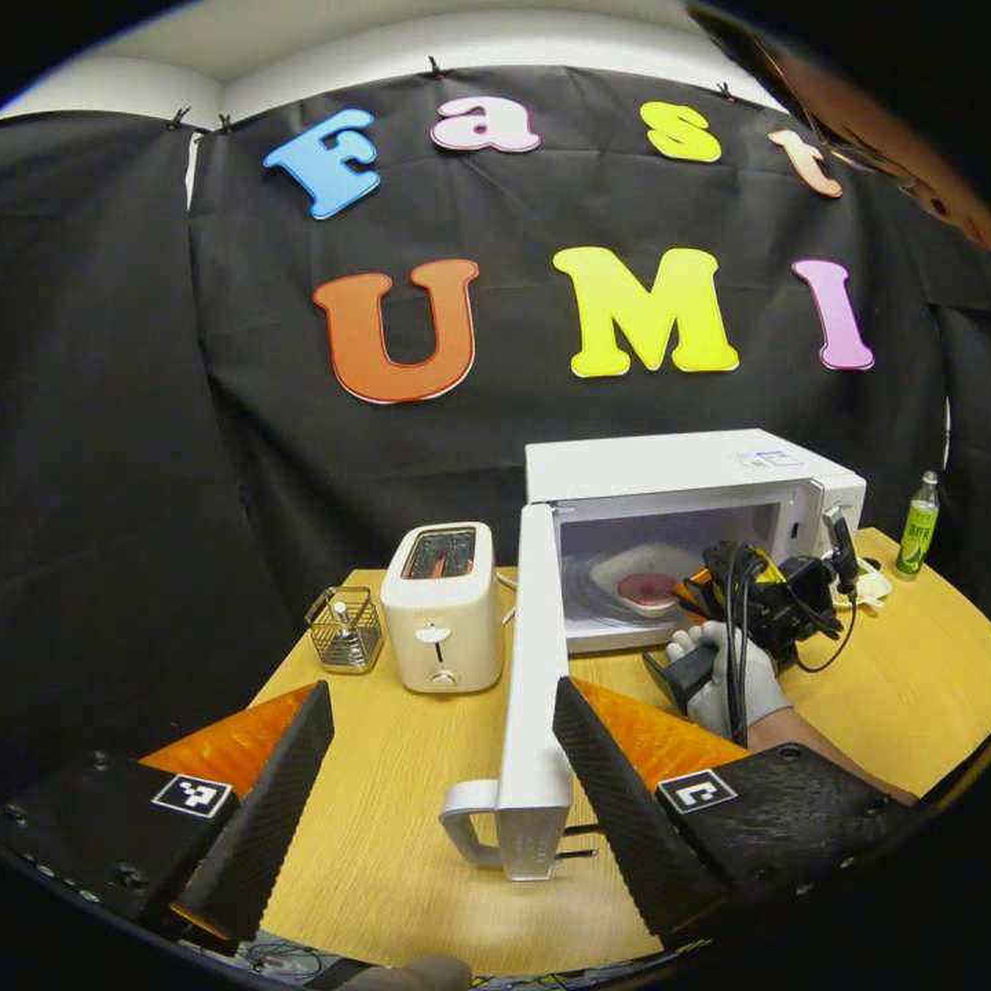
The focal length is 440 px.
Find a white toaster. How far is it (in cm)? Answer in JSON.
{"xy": [441, 600], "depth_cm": 41.5}
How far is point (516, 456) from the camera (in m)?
0.763
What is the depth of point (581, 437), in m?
0.767
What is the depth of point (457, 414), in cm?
75.4
